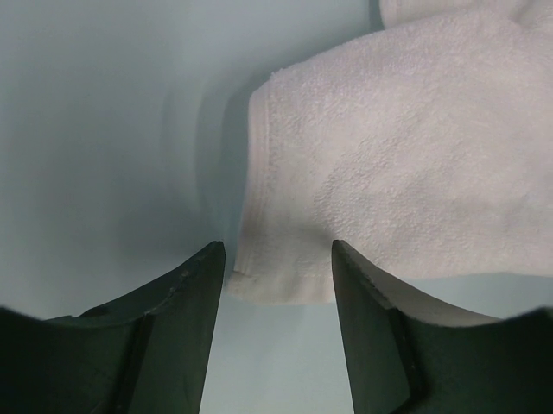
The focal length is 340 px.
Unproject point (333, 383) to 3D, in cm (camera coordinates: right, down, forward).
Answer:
(3.3, 9.9, 19.1)

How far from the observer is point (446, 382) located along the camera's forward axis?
0.053 metres

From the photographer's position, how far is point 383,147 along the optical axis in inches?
5.98

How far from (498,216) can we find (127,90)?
200mm

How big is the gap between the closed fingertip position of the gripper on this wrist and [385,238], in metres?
0.053

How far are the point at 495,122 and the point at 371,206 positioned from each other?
0.090 metres

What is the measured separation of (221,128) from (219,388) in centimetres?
12.6

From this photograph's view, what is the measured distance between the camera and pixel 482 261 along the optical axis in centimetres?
17.7

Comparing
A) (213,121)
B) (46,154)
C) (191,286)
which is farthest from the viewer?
(213,121)

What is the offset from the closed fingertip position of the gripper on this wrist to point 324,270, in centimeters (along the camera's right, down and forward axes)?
(2.4, 0.8, 0.0)

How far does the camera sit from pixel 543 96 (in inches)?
7.12

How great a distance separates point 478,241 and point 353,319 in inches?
4.32

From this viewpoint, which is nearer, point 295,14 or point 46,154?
point 46,154

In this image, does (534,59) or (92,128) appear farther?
(534,59)

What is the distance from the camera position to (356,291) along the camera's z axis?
0.100 m

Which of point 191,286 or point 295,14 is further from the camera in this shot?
point 295,14

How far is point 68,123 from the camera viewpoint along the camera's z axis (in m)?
0.125

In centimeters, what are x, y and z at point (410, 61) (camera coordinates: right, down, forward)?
(6.2, -7.0, 15.0)

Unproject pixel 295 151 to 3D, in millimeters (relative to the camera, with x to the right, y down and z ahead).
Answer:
(8, -25, 134)

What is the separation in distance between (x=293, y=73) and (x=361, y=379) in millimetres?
117

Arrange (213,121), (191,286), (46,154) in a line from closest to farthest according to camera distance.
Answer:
(191,286) < (46,154) < (213,121)

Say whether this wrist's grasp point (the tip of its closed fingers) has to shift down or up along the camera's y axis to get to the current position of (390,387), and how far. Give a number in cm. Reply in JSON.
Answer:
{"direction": "down", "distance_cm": 2.0}

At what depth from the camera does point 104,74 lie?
12.8 cm

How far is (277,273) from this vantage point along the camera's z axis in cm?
14.5

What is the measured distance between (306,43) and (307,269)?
10.9 cm

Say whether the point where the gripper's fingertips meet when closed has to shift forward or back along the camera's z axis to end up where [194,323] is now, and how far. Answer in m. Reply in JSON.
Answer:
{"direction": "back", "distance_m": 0.051}

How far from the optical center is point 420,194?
0.531 ft
